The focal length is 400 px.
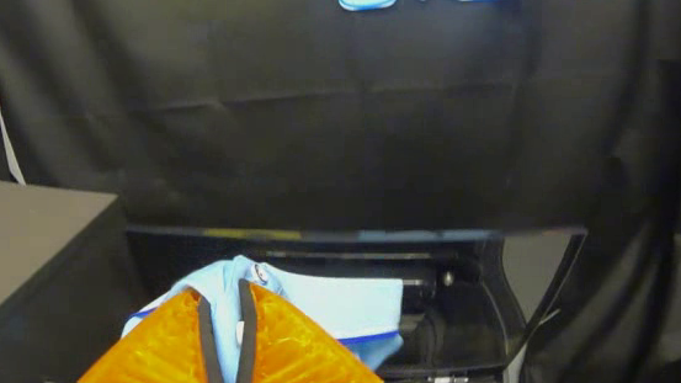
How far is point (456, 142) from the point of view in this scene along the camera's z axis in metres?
0.773

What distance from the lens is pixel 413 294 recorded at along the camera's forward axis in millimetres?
289

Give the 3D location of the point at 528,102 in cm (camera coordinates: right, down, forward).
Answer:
(37.7, -17.5, 71.3)

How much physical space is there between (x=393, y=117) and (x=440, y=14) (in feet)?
0.791

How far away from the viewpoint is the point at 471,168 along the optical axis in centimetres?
79.7

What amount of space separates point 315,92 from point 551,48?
481 millimetres

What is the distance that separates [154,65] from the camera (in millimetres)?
737

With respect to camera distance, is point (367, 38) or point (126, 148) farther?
point (126, 148)

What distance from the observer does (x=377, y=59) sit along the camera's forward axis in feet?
2.328

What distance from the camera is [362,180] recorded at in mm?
840

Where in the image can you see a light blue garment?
(344, 307)

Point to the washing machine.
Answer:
(467, 325)

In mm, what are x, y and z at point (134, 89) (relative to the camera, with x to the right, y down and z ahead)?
(-438, -247, 758)

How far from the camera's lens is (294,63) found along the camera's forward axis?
0.732 m

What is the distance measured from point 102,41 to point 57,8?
0.518ft

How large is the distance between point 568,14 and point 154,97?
88.0 cm

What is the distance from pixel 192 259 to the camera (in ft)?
0.955

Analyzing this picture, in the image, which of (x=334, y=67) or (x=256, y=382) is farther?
(x=334, y=67)

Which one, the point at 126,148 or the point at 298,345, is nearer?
the point at 298,345
